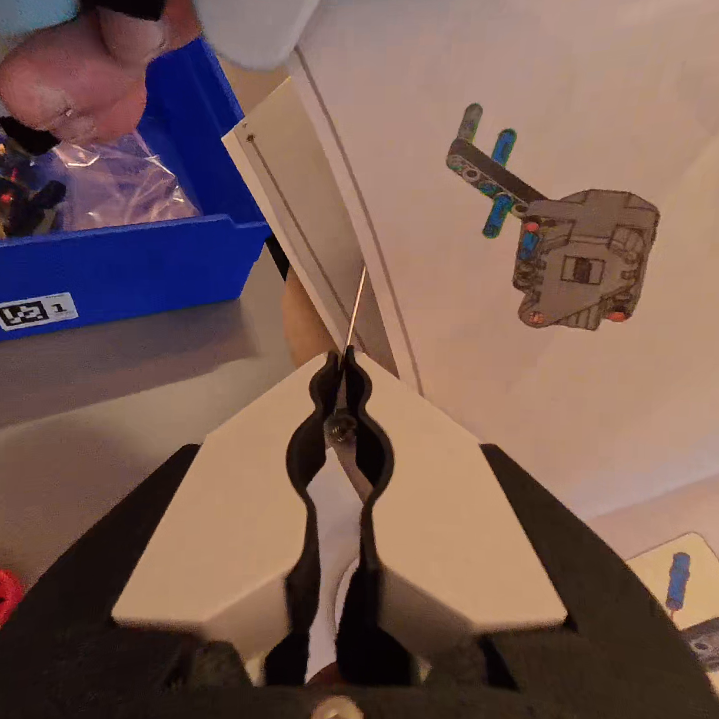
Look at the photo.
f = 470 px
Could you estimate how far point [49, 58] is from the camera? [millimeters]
Somewhere near 124 millimeters.
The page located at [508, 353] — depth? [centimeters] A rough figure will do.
Its depth is about 13 centimeters.
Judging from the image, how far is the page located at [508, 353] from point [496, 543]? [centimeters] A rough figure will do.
Around 6 centimeters, point to point.
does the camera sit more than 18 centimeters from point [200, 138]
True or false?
true
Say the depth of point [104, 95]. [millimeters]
Depth: 137 millimeters.
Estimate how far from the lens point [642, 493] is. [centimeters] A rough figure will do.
It's roughly 12 centimeters from the lens.
